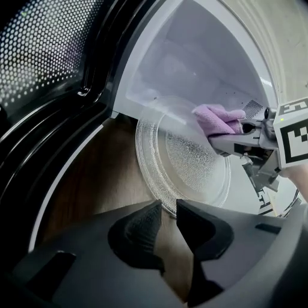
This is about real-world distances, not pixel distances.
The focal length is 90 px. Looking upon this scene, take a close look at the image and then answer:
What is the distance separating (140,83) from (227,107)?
11.80 inches

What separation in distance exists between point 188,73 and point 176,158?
1.215 feet

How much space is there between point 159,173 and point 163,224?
0.209 ft

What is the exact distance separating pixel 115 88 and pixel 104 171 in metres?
0.106

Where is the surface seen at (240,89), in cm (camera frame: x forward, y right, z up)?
(17.9, 27.4, 21.8)

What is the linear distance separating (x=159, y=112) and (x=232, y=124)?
13.7 cm

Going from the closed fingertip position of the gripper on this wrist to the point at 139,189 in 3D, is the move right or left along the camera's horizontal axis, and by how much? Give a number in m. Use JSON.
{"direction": "left", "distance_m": 0.043}

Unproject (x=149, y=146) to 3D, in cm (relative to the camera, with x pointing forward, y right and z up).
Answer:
(11.8, -0.6, 1.0)

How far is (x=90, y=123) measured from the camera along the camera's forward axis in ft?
0.305

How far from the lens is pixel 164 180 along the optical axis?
0.115 metres

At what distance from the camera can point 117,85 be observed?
10.3cm

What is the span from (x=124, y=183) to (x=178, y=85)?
0.410 metres

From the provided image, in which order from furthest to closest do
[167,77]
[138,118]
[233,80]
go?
1. [167,77]
2. [233,80]
3. [138,118]

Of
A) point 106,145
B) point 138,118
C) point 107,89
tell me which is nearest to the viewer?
point 107,89

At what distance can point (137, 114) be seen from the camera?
157 millimetres

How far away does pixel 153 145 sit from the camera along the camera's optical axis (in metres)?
0.123

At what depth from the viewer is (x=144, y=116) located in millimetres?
128

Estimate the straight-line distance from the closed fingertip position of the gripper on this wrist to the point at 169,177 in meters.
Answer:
0.027

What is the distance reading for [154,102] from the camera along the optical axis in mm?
149

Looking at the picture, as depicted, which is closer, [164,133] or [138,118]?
[164,133]

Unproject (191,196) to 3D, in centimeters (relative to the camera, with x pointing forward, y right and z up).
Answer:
(12.6, 5.7, -6.7)

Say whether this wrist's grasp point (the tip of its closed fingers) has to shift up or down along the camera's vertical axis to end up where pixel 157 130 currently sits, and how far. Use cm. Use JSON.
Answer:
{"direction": "up", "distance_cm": 9.0}

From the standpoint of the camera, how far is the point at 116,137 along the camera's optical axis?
0.140 m

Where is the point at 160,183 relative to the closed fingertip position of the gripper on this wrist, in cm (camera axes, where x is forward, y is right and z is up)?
(0.3, -1.6, 1.8)

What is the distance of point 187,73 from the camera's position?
10.92 inches

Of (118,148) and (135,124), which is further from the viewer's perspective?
(135,124)

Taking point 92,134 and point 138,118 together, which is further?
point 138,118
